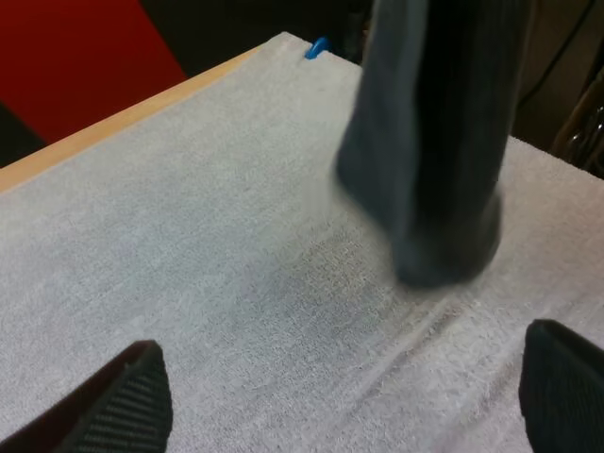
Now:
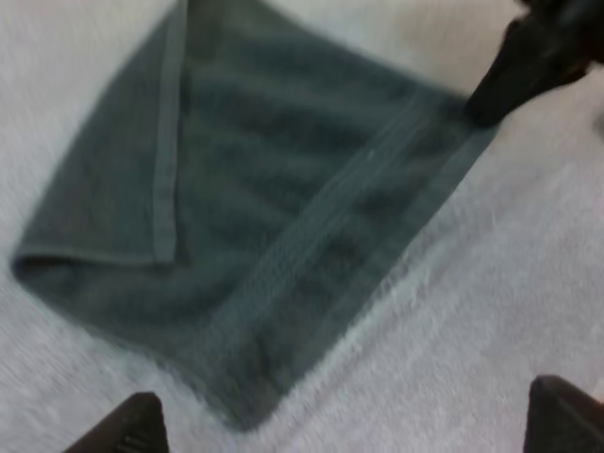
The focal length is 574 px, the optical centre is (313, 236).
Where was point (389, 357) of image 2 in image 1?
out of view
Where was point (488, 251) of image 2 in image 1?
hidden
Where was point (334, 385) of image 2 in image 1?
out of view
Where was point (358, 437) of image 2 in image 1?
out of view
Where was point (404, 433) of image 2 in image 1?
out of view
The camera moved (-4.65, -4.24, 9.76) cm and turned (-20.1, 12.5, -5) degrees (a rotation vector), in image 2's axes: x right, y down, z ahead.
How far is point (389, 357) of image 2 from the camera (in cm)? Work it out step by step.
Match in image 1: out of view, so can't triangulate
Estimated depth ≈ 35.5 cm
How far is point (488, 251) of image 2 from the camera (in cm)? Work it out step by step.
Match in image 1: hidden, so can't triangulate
Estimated depth ≈ 40.7 cm
